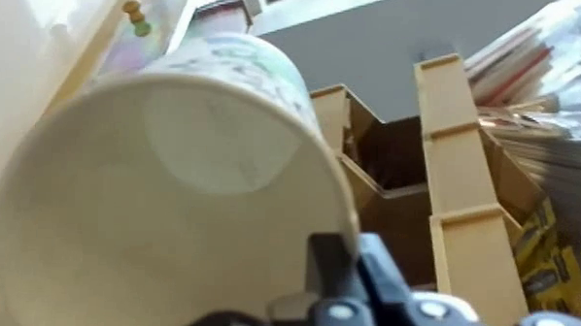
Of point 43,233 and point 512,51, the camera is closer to point 43,233.
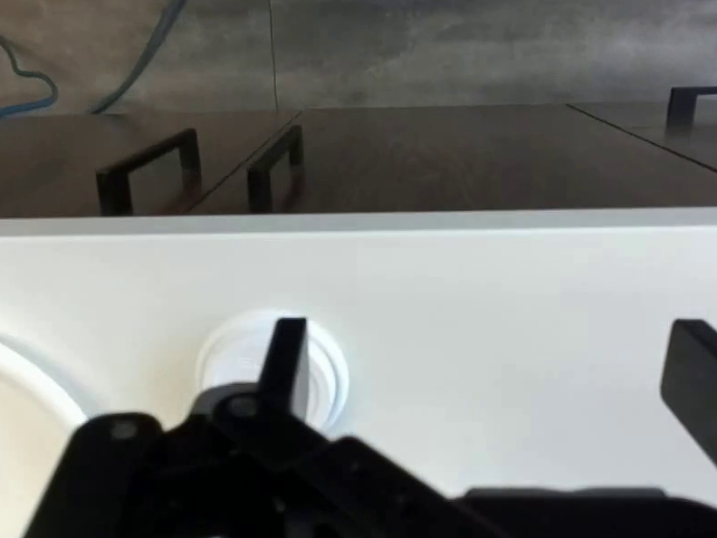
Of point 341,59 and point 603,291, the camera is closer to point 603,291.
